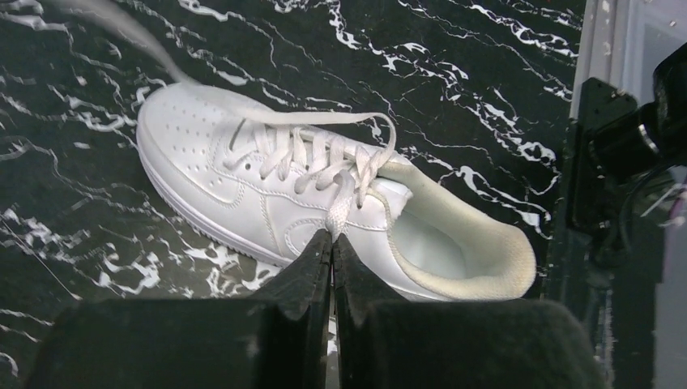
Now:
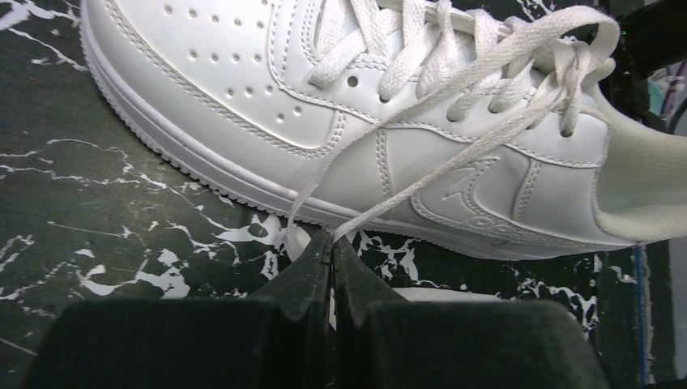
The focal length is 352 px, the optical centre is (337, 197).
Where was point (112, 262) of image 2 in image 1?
[122, 253]
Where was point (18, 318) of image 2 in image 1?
[69, 273]
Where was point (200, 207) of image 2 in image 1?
[179, 232]
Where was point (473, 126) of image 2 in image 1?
[308, 197]
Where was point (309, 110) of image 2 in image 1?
[225, 180]
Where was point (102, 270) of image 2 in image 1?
[116, 256]
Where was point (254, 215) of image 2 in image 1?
[211, 243]
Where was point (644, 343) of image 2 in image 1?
out of view
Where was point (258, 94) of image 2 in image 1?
[201, 170]
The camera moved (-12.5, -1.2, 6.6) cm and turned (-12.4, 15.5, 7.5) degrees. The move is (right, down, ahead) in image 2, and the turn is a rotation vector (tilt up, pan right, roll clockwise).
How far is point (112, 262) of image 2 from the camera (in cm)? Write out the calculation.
Same point in image 1: (122, 253)
Lens distortion: small
With the camera's turn undone = (122, 253) rotated by (12.4, -15.5, -7.5) degrees = (-24, 221)
Disparity in x = -24 − 112 = -136 px
Pixels from centre = -24 − 337 = -361 px
Depth = (focal length × move right − pixels from centre × move ahead) / disparity = (352 × (-12.5) − (-361) × 6.6) / (-136) = (-4400 − (-2382.6)) / (-136) = -2017.4 / (-136) = 14.8 cm
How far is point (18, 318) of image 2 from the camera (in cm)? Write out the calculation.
Same point in image 1: (69, 273)
Lens distortion: small
With the camera's turn undone = (69, 273) rotated by (12.4, -15.5, -7.5) degrees = (-96, 256)
Disparity in x = -96 − 18 = -114 px
Pixels from centre = -96 − 337 = -433 px
Depth = (focal length × move right − pixels from centre × move ahead) / disparity = (352 × (-12.5) − (-433) × 6.6) / (-114) = (-4400 − (-2857.8)) / (-114) = -1542.2 / (-114) = 13.5 cm
